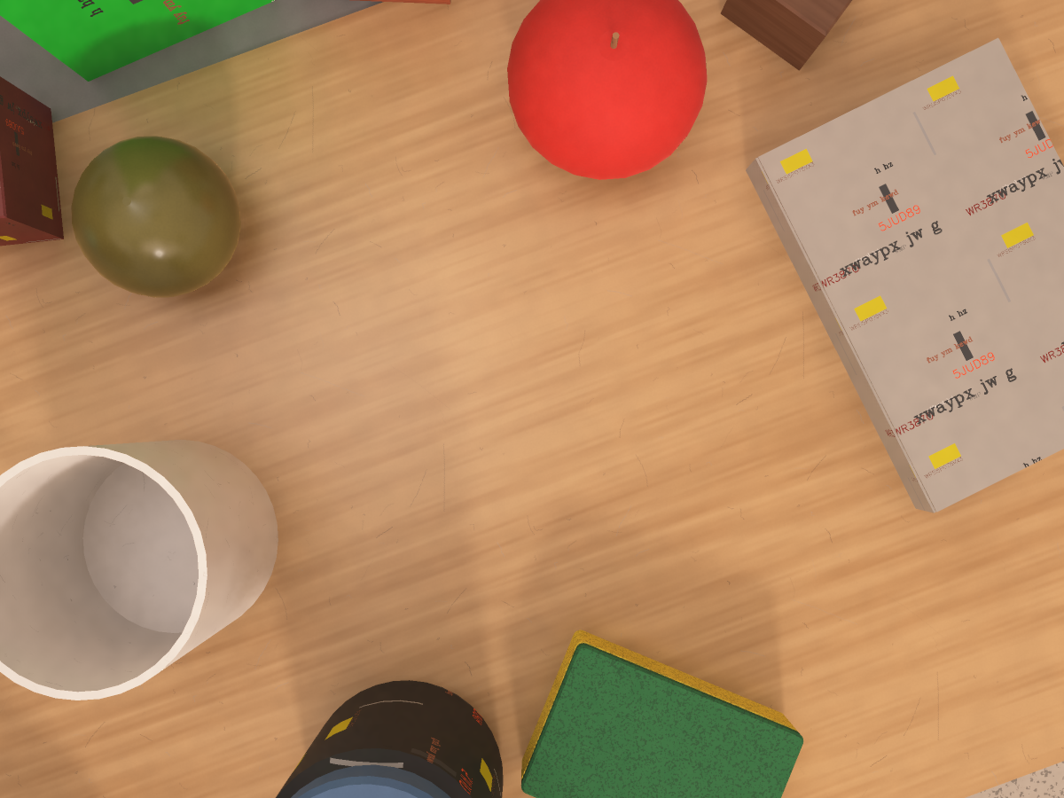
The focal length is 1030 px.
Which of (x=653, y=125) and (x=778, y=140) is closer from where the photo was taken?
(x=653, y=125)

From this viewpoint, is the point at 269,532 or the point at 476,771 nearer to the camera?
the point at 476,771

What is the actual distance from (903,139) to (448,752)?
12.43 inches

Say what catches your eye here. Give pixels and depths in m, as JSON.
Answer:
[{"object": "sponge", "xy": [652, 733], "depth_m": 0.428}]

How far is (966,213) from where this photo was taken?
442mm

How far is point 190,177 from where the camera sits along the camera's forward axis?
408mm

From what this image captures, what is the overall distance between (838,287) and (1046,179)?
102 millimetres

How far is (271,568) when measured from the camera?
0.459m

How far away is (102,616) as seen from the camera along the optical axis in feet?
1.456

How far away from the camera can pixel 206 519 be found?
0.372m

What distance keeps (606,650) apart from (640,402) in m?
0.110

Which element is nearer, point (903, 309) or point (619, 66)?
point (619, 66)

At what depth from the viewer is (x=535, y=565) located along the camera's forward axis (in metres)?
0.462

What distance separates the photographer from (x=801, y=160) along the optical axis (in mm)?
443

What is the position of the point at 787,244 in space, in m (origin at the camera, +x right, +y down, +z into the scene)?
(0.114, -0.069, 0.457)

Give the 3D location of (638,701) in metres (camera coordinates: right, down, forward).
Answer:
(0.045, 0.126, 0.428)

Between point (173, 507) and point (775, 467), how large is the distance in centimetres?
27.1

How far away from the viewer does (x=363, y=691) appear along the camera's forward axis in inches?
17.85
